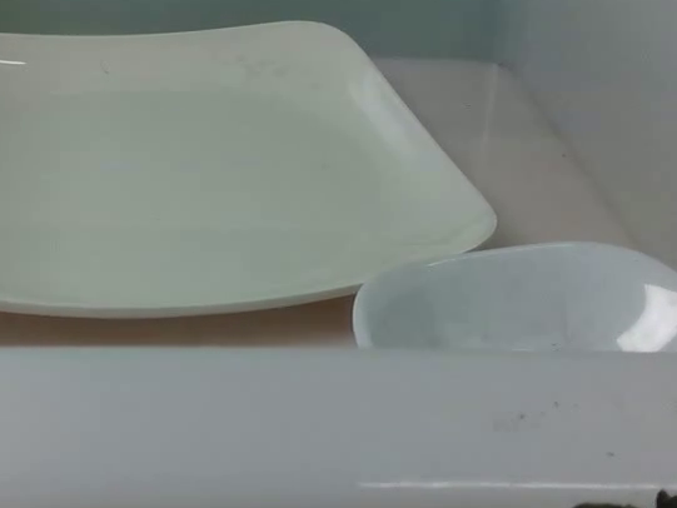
The surface at (x=491, y=302) is it farther from camera than the surface at (x=591, y=76)?
Answer:
nope
Say how much deeper the surface at (x=487, y=26) sits than the surface at (x=633, y=293).
Answer:
about 22.7 centimeters
Please tell me the depth of the surface at (x=157, y=207) as seen from the camera.
Answer:
about 45.1 centimeters
Is it the surface at (x=10, y=24) or the surface at (x=668, y=212) that's farther from the camera?
Answer:
the surface at (x=10, y=24)
Estimate how far the surface at (x=487, y=26) lies from the surface at (x=491, y=302) in the physical scene.
Answer:
about 27.7 centimeters
The surface at (x=591, y=76) from the surface at (x=157, y=207), distance?
Answer:
about 20.6 centimeters
